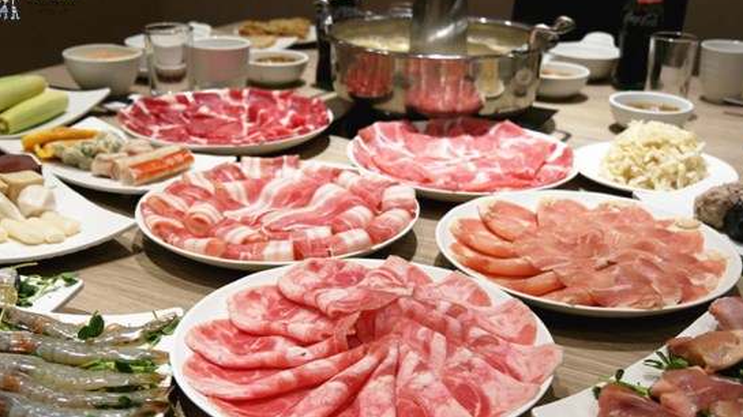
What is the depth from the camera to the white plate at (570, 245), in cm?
75.9
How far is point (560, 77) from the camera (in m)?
1.292
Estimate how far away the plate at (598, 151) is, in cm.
96.2
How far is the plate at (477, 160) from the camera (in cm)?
97.6
